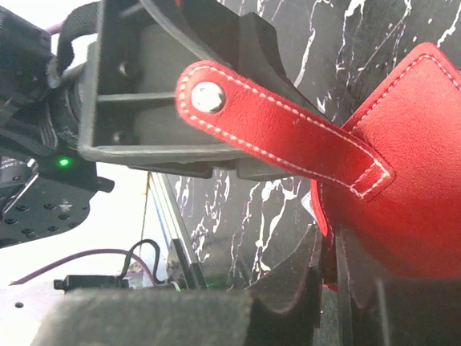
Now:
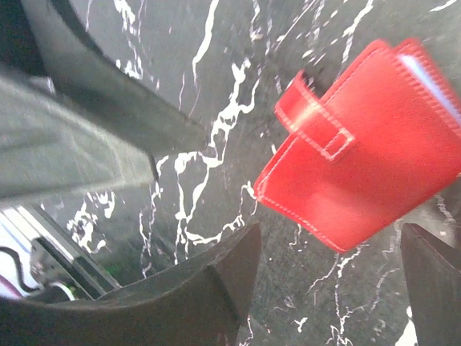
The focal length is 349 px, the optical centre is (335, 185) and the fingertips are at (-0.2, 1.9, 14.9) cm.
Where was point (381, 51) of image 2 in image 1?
[431, 58]
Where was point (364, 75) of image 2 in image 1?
[407, 89]
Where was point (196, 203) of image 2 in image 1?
[271, 234]
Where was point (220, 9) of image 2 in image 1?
[314, 43]
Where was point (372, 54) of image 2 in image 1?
[419, 60]
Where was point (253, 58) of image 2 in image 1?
[334, 90]
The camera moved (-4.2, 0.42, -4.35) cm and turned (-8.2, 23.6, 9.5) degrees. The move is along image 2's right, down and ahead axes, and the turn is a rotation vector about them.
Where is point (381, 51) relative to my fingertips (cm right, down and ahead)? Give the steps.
Match in image 1: (431, 58)
Lens distortion: small
Without the rotation = (431, 58) rotated by (8.2, -23.6, -9.5) degrees = (259, -3)
Disparity in x = 259 - 381 = -122 px
Pixels from centre = 259 - 335 = -76 px
Depth = (focal length * move right - pixels from centre * move ahead) / disparity = (349 * (-4.2) - (-76) * (-4.35)) / (-122) = (-1465.8 - 330.6) / (-122) = -1796.4 / (-122) = 14.7 cm
Right of the camera = (x - centre x) * depth / focal length = (381 - 335) * 14.7 / 349 = 1.9 cm
Down from the camera = (y - centre y) * depth / focal length = (51 - 185) * 14.7 / 349 = -5.6 cm
Offset = (right, down, depth) - fingertips = (1.9, -5.6, 14.7) - (-0.2, 1.9, 14.9) = (2.1, -7.5, -0.2) cm
Between the fingers? no
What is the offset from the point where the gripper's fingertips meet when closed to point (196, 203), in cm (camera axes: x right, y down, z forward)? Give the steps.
Match in image 1: (271, 234)
Lens distortion: small
Without the rotation = (271, 234) rotated by (8.2, -23.6, -9.5) degrees = (109, 212)
Disparity in x = 109 - 196 = -87 px
Pixels from centre = 109 - 335 = -226 px
Depth = (focal length * move right - pixels from centre * move ahead) / disparity = (349 * (-4.2) - (-226) * (-4.35)) / (-87) = (-1465.8 - 983.1) / (-87) = -2448.9 / (-87) = 28.1 cm
Right of the camera = (x - centre x) * depth / focal length = (196 - 335) * 28.1 / 349 = -11.2 cm
Down from the camera = (y - centre y) * depth / focal length = (203 - 185) * 28.1 / 349 = 1.4 cm
Offset = (right, down, depth) - fingertips = (-11.2, 1.4, 28.1) - (-0.2, 1.9, 14.9) = (-11.0, -0.5, 13.2) cm
Between the fingers? no
